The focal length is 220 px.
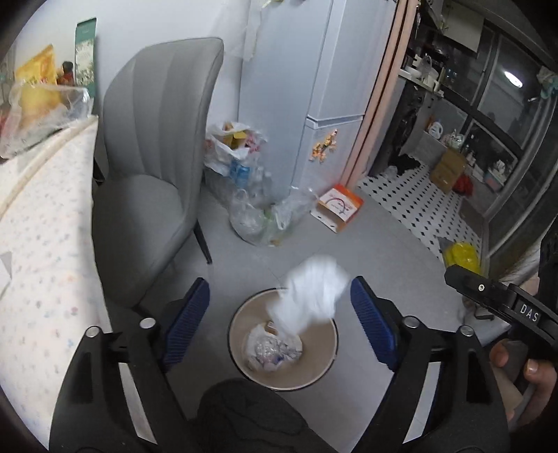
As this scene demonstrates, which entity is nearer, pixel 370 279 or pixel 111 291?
pixel 111 291

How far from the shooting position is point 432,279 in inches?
41.80

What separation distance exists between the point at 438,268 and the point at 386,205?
1.995 ft

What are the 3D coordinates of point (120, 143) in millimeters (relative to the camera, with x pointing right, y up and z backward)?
(-546, 275, -552)

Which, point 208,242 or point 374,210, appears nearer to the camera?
point 208,242

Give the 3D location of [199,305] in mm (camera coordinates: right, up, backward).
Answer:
(-40, -42, -98)

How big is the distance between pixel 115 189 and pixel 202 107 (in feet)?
1.497

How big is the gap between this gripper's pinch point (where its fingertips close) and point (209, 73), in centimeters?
47.0

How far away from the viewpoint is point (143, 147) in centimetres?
58.7

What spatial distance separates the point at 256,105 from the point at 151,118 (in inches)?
23.15

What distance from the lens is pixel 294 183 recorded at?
1.030 m

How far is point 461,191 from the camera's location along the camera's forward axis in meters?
1.816

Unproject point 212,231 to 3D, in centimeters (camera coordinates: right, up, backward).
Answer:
(-34.0, -4.3, -106.9)

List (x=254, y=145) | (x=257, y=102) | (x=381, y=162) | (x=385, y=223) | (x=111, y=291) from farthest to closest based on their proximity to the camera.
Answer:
(x=381, y=162), (x=385, y=223), (x=254, y=145), (x=257, y=102), (x=111, y=291)

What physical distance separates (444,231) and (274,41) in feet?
5.811

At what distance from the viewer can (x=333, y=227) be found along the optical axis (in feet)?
3.904

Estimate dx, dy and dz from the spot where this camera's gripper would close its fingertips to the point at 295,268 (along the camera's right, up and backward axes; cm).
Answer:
(7.9, -18.1, -87.4)

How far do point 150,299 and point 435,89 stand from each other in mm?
2624

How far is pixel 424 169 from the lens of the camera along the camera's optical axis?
2070 mm

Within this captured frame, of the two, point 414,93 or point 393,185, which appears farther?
point 393,185

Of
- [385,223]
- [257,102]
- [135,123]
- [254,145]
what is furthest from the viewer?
[385,223]

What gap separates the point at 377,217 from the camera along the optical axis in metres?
1.335

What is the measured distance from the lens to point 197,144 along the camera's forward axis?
44.2cm

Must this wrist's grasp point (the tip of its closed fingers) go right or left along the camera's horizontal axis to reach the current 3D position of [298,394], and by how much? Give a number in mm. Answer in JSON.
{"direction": "right", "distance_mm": 75}

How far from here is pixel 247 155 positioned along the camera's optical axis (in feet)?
3.147

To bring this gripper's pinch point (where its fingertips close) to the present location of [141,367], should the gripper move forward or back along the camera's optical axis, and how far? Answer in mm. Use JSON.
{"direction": "back", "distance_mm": 83}

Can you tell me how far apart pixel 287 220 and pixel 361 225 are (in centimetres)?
60.0
